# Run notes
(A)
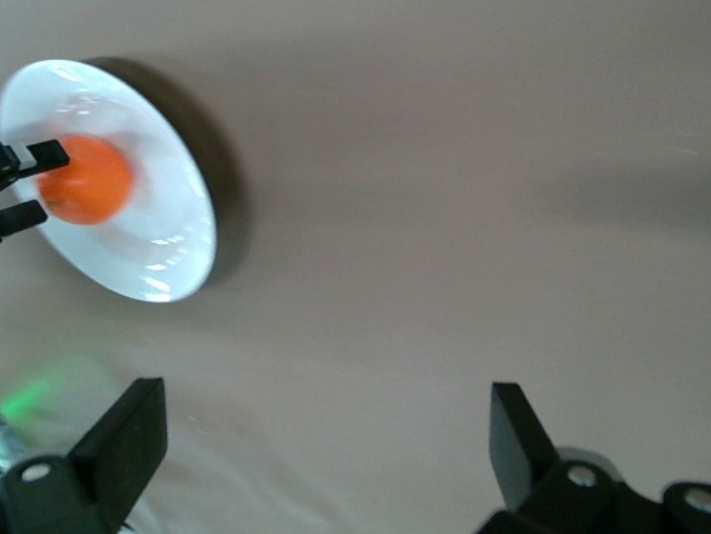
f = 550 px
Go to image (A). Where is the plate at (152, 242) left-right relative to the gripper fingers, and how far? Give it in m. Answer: 0.181 m to the left
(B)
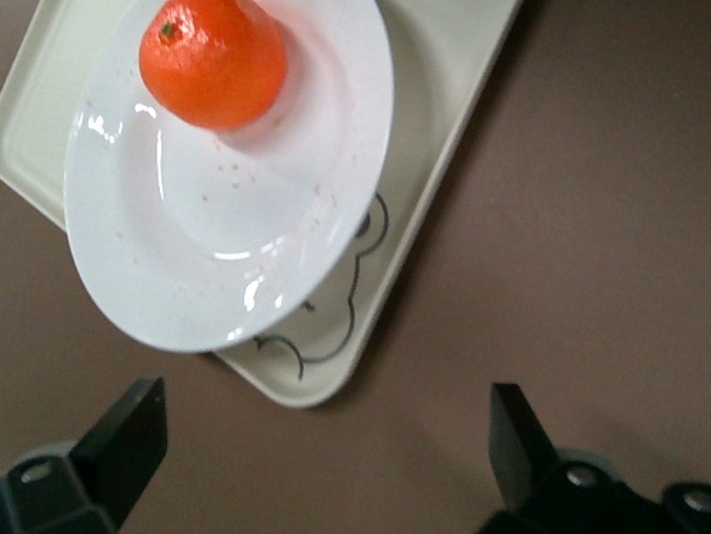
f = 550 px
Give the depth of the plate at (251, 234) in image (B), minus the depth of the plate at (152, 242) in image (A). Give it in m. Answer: -0.207 m
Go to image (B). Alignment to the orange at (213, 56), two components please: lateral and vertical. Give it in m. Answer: 0.061 m to the left / 0.112 m up
